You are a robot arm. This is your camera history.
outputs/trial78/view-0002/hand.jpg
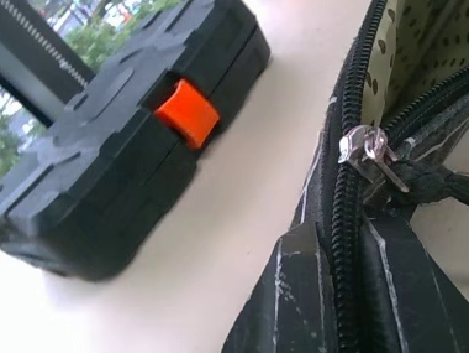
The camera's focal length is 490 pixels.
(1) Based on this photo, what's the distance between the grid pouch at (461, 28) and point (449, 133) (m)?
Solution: About 0.043m, straight-line.
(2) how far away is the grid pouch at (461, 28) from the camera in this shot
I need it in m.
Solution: Maybe 0.137m.
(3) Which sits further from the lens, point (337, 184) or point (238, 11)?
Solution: The more distant is point (238, 11).
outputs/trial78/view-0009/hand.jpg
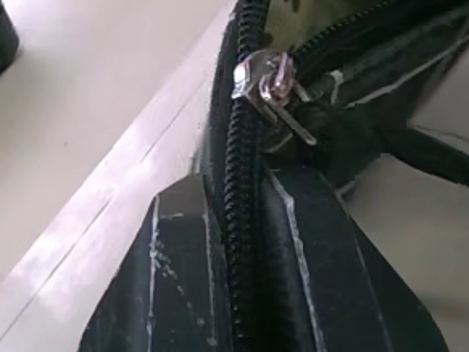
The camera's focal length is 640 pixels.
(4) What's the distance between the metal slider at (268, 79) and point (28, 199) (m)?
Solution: 0.212m
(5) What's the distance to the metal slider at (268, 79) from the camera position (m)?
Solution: Looks like 0.082m.
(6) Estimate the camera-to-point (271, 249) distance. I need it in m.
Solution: About 0.074m.
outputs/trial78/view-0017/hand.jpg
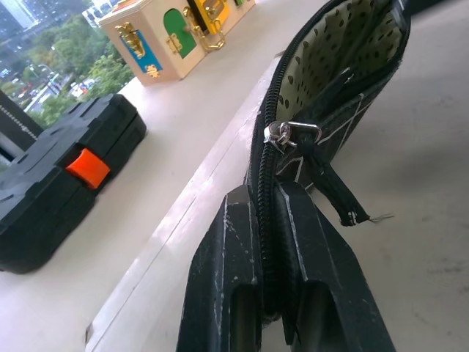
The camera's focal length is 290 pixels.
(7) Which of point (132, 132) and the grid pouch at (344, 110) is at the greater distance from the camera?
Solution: Point (132, 132) is further away.
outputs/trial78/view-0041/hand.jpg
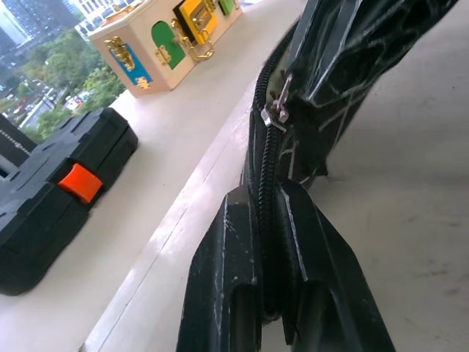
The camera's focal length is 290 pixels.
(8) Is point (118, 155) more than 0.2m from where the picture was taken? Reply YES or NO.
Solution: YES
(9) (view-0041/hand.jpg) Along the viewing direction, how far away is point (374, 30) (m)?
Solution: Approximately 0.068m.
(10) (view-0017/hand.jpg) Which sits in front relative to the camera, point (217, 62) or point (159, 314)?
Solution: That would be point (159, 314).
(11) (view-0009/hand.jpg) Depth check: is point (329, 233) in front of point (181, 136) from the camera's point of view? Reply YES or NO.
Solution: YES
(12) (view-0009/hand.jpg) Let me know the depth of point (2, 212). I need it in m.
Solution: 0.270m from the camera.
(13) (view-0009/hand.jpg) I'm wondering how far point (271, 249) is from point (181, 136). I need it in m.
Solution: Around 0.188m, point to point.
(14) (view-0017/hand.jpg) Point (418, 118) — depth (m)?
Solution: The camera is 0.203m from point (418, 118).
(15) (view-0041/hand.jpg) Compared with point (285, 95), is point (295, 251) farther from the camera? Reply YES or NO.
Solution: NO
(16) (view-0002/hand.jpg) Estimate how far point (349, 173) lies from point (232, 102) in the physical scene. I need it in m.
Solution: ~0.277m
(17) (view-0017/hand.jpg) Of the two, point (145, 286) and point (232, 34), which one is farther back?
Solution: Point (232, 34), by depth.
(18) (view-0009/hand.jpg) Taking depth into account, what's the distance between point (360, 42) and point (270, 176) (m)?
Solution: About 0.037m.
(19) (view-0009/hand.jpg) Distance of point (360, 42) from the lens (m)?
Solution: Estimated at 0.106m.
